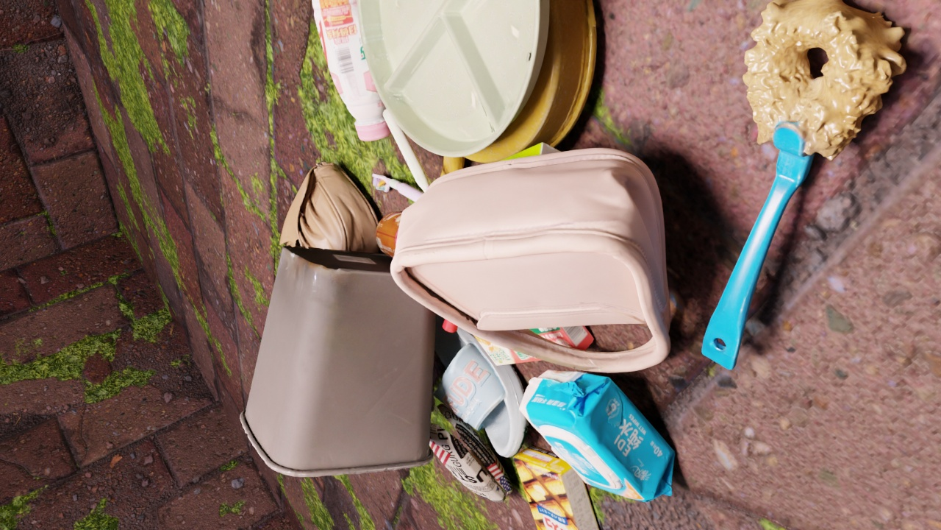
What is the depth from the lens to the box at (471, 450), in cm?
85.7
